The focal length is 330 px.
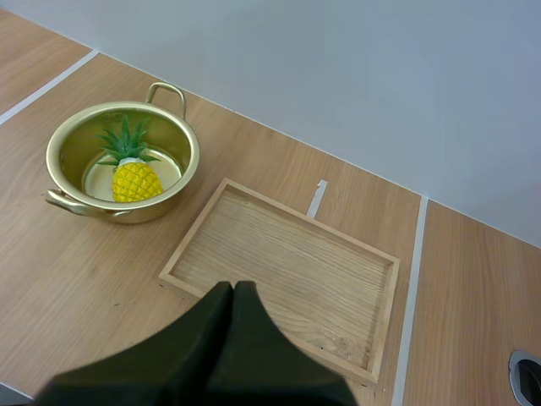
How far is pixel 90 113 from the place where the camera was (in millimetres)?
398

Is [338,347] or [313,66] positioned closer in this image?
[338,347]

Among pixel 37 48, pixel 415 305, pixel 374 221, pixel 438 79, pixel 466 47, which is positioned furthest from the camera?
pixel 37 48

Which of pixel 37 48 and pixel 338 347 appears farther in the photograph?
pixel 37 48

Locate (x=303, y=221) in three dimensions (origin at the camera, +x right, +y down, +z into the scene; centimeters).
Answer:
(4.0, 2.0, 43.9)

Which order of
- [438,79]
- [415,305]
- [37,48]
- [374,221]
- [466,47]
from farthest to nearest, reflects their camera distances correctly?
[37,48], [374,221], [415,305], [438,79], [466,47]

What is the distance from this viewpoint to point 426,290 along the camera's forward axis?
0.44m

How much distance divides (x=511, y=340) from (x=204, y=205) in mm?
445

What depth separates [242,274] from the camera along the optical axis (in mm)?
393

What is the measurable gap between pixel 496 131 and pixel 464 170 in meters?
0.08

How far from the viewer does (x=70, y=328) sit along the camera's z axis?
33.3 centimetres

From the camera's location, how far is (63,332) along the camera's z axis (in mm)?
330

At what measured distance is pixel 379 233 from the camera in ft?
1.56

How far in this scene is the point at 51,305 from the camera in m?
0.34

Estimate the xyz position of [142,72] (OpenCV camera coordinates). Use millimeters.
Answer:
(-222, -229, 555)

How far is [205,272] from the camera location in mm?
385

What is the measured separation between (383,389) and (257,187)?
0.976 feet

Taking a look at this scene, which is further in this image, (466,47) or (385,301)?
(385,301)

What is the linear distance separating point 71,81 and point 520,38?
1.946 feet

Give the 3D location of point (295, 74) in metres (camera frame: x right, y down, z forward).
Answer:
(0.031, -0.182, 0.448)

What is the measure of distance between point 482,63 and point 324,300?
0.32 m

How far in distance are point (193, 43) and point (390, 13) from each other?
10.84 inches

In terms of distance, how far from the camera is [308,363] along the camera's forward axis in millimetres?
62
